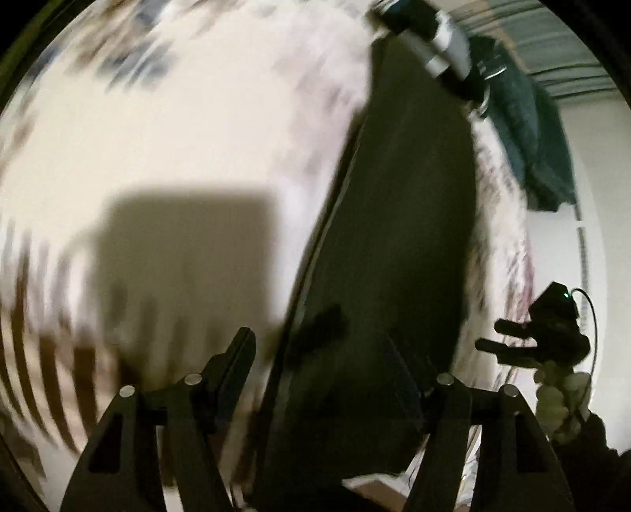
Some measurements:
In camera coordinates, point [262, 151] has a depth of 0.17 meters.
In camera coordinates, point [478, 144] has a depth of 0.44 meters.
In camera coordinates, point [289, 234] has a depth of 0.18 meters.
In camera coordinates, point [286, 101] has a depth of 0.18 meters.
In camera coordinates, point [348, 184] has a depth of 0.21 meters.
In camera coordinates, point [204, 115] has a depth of 0.14 meters.
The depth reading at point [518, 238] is 0.62 meters.
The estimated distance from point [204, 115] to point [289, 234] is 0.12 meters.
